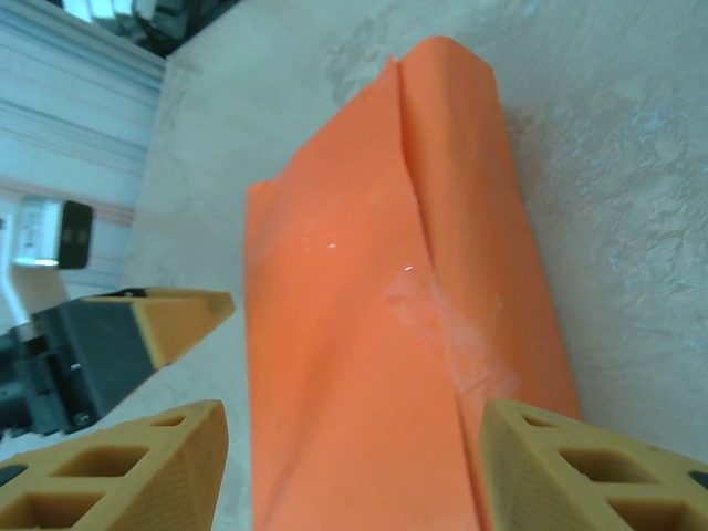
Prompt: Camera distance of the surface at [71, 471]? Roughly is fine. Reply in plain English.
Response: Estimated at 67mm.

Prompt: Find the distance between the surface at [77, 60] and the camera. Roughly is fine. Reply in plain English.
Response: The camera is 645mm from the surface at [77, 60].

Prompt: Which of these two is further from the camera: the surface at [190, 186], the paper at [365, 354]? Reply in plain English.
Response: The surface at [190, 186] is more distant.

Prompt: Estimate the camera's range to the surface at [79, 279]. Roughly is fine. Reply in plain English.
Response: I'd estimate 672mm.

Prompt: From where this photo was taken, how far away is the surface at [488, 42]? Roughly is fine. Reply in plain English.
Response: The surface at [488, 42] sits about 253mm away.

